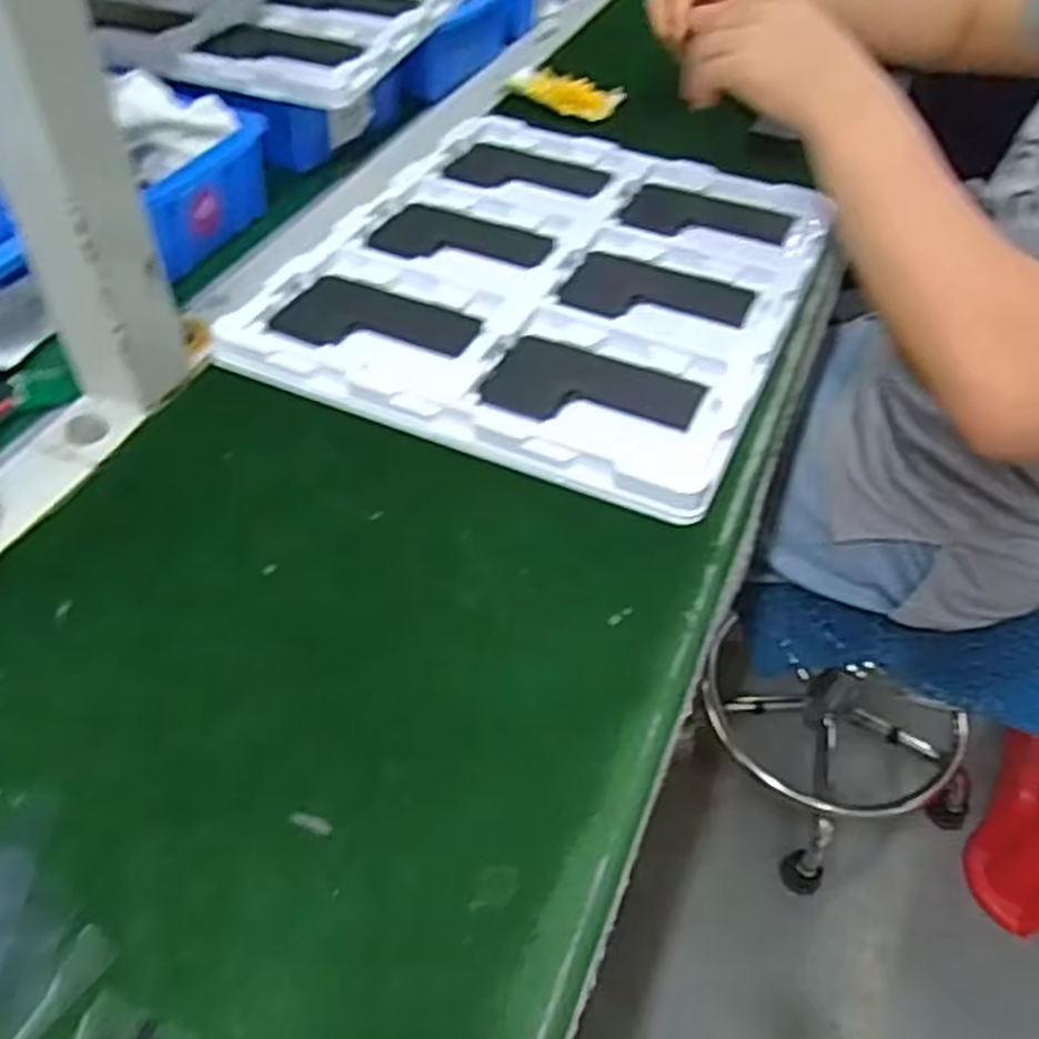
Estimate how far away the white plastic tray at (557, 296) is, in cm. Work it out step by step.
Endpoints: (219, 318), (718, 490)
Physical size ≈ 32.3 cm
Size in the image = √((718 − 219)² + (490 − 318)²) = 528 px
Focal length ≈ 890 px
Distance from the camera = focal length × physical size ÷ size in the image = 890 × 32.3 ÷ 528 = 54.4 cm
